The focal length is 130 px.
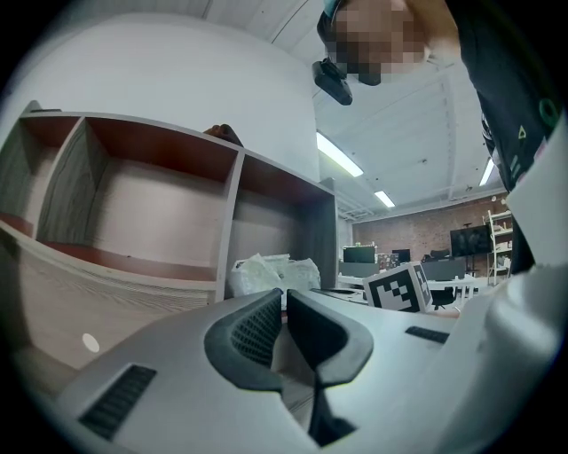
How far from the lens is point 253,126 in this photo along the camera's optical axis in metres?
0.401

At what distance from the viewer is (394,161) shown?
7.692 feet

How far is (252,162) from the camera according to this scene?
23.2cm

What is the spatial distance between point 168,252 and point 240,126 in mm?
425

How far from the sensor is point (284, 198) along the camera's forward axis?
38.5cm

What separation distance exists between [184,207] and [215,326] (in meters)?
0.284

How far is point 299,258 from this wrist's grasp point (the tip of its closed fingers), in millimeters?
311

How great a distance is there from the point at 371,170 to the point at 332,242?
3.435 metres

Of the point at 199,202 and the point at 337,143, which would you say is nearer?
the point at 199,202

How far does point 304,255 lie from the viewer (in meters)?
0.404

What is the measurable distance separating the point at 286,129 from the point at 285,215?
383 millimetres

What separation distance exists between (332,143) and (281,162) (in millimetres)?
1670

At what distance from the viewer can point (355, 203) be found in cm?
446.8

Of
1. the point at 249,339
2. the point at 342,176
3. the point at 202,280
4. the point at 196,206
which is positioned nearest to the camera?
the point at 249,339

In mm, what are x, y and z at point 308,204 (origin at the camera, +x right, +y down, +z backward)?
(72, -69, -415)

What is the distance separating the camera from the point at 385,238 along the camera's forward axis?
4530mm

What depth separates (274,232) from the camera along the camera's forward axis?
0.379 meters

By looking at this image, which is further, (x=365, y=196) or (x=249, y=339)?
(x=365, y=196)

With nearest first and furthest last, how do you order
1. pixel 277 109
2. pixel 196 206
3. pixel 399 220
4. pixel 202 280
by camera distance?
pixel 202 280 → pixel 196 206 → pixel 277 109 → pixel 399 220

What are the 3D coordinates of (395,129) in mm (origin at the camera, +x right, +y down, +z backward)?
(1897, -1682, -1612)

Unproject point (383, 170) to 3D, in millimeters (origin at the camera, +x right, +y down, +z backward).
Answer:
(2399, -1356, -2702)

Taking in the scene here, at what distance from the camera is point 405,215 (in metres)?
4.052

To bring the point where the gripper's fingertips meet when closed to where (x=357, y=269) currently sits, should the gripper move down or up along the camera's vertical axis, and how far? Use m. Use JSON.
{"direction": "down", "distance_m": 0.795}

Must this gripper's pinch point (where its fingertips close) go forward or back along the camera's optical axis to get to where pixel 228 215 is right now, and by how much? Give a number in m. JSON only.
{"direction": "forward", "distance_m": 0.071}

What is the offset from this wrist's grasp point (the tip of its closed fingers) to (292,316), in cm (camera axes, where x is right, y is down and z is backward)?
(-0.2, 1.9, 1.5)

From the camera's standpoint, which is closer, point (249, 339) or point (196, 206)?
point (249, 339)

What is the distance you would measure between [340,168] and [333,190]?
302.3 centimetres
